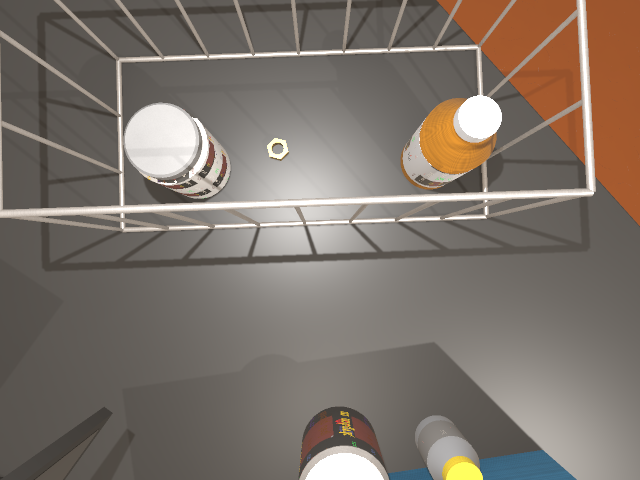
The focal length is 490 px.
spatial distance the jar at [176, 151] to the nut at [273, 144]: 13.7 centimeters
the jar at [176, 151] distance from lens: 37.4 centimeters
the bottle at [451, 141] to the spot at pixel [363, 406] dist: 27.8 centimeters
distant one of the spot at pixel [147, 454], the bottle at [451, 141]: The spot at pixel [147, 454]
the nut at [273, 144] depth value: 49.3 centimeters
